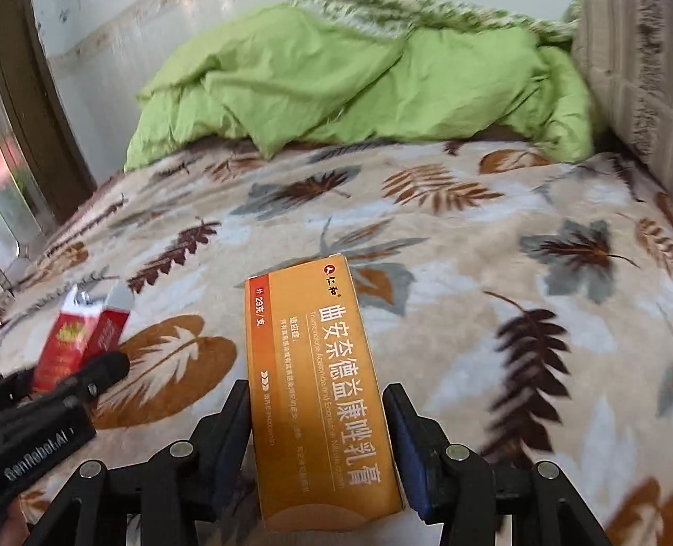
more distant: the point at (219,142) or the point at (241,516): point at (219,142)
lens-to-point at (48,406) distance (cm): 8
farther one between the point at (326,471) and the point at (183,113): point at (183,113)
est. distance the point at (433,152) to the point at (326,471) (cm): 51
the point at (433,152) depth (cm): 49
